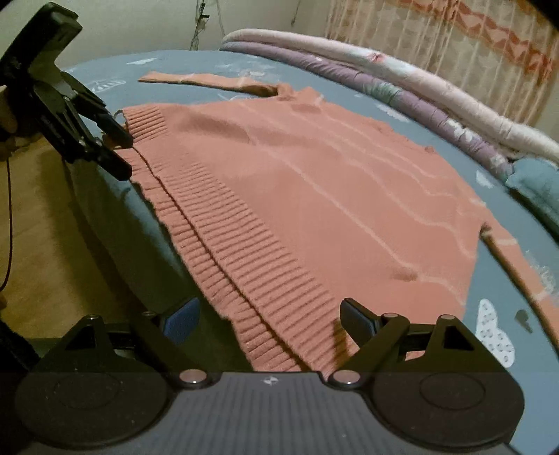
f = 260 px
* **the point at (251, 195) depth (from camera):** 23.4 cm
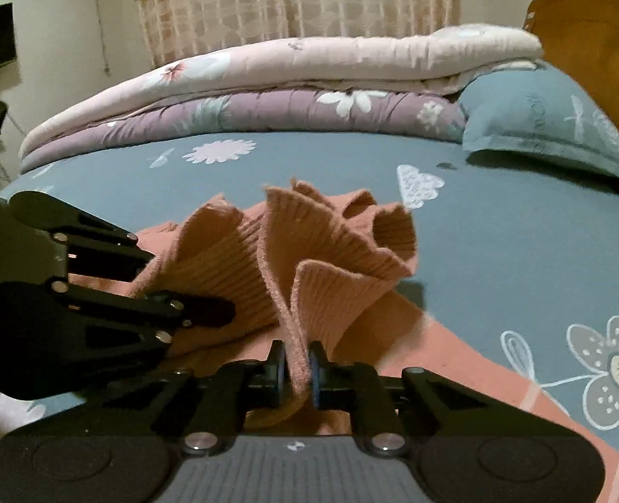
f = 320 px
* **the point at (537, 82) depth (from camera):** 45.6 cm
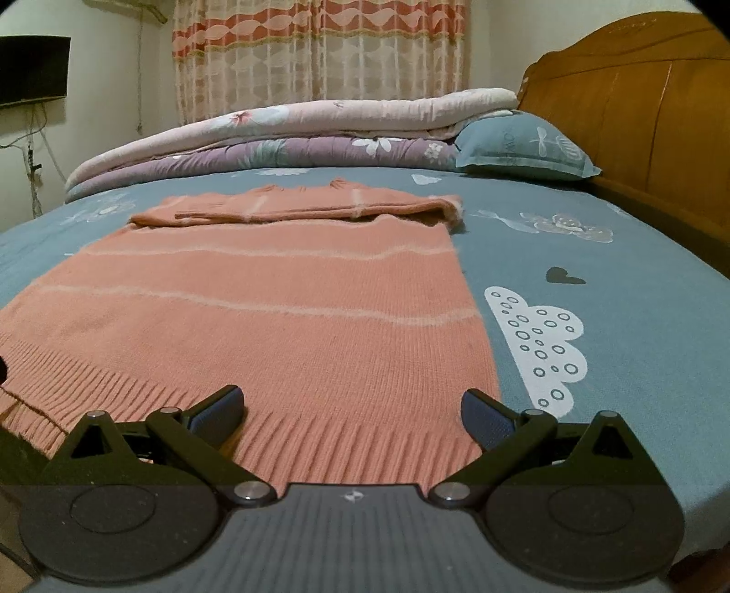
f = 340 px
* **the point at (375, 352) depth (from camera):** 17.3 cm
